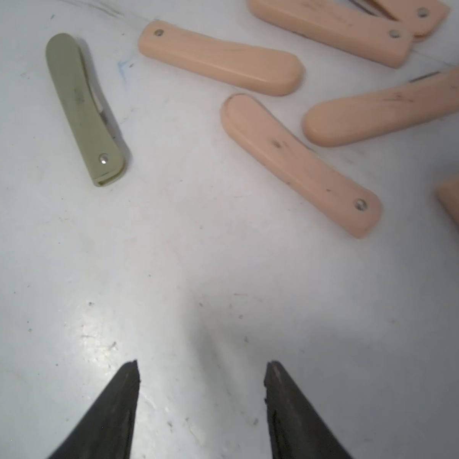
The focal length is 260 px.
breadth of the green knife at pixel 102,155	2.1 cm
